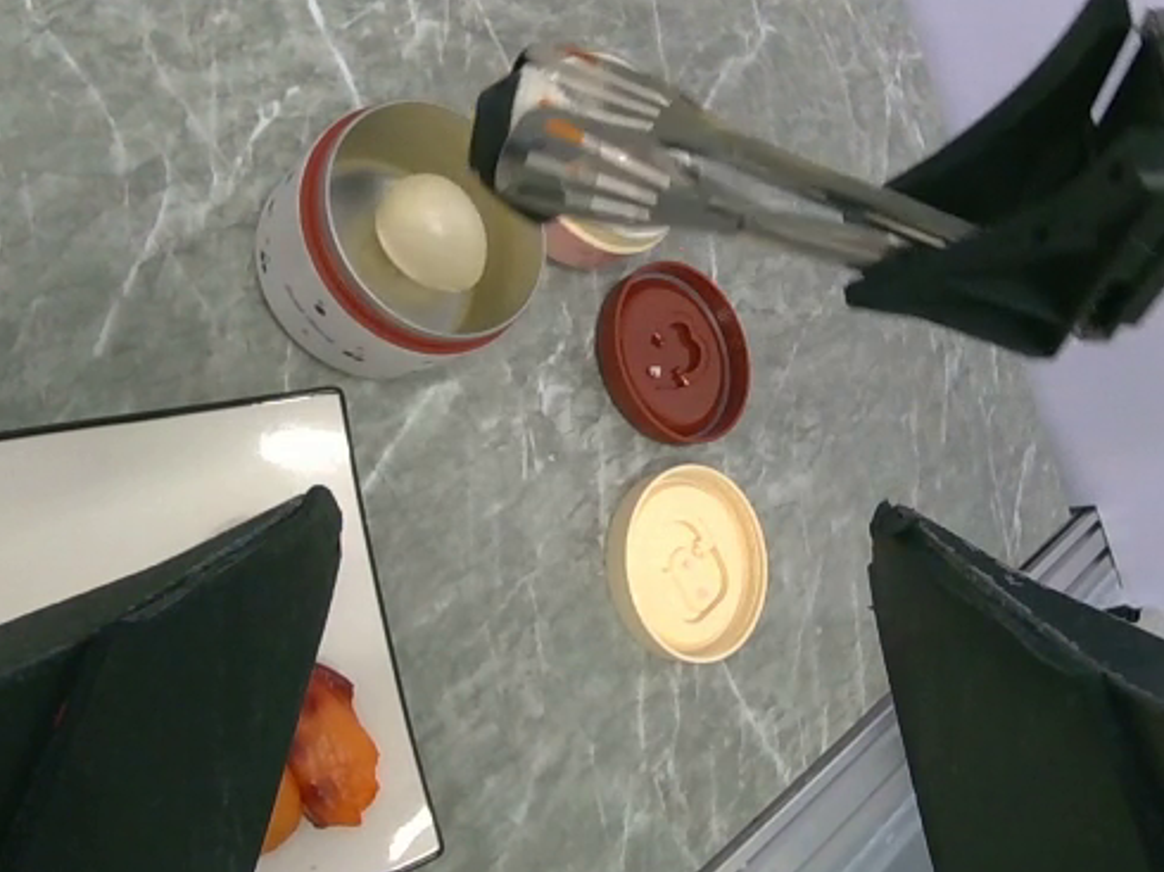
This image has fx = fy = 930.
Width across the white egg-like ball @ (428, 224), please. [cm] 5.2 cm
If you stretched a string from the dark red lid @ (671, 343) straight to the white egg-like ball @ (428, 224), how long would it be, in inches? 7.9 in
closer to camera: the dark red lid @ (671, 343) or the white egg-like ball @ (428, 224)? the white egg-like ball
